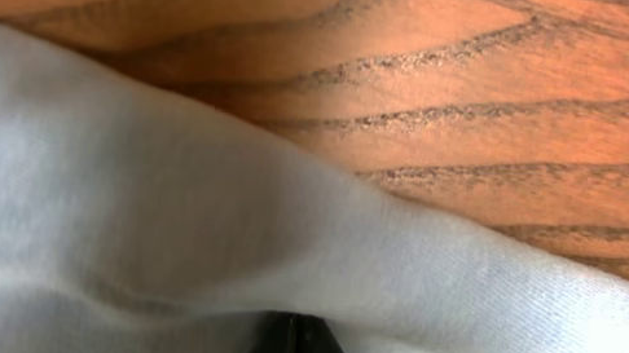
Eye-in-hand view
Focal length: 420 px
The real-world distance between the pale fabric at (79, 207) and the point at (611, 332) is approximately 121 mm.
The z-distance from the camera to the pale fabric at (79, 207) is 84 mm.
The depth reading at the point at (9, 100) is 78 mm.
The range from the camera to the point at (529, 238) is 101 mm.
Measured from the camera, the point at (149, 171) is 85 mm away.
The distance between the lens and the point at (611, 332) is 98 mm.
